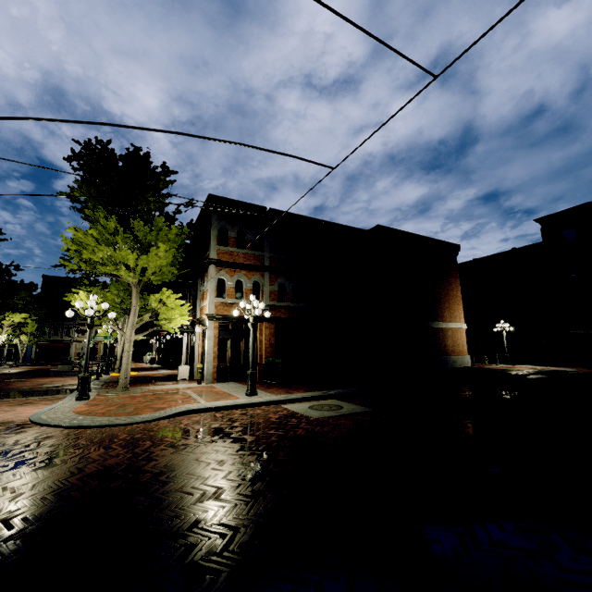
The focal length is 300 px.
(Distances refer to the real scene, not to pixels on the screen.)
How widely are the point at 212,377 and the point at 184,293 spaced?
14.2 metres

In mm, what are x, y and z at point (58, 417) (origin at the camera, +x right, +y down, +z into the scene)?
(-6444, 3304, 8039)

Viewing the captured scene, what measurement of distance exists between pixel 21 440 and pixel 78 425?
104 centimetres

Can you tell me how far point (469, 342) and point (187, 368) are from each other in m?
40.0

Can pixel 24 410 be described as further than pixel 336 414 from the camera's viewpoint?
Yes

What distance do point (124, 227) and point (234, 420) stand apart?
11.0 m

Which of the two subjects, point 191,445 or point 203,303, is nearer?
point 191,445

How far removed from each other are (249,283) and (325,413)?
31.4ft

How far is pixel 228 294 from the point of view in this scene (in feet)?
51.0

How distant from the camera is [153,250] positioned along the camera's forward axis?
40.6 feet

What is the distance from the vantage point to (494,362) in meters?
31.8

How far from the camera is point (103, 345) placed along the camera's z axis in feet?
173

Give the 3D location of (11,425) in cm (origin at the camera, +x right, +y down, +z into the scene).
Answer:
(-716, 327, 745)

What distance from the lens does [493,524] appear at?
10.1ft

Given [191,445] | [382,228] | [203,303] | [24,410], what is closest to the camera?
[191,445]

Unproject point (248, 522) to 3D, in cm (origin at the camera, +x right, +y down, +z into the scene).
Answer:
(-51, 241, 316)

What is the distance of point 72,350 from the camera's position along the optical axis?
50.5 m

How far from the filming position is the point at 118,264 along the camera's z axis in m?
12.5

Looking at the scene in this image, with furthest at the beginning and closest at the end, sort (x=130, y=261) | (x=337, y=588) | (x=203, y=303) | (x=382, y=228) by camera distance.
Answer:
(x=382, y=228) > (x=203, y=303) > (x=130, y=261) > (x=337, y=588)

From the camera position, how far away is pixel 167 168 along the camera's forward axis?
72.9 ft

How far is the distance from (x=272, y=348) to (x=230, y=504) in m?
12.8

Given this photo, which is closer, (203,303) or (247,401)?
(247,401)

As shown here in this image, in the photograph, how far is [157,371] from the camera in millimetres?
23406
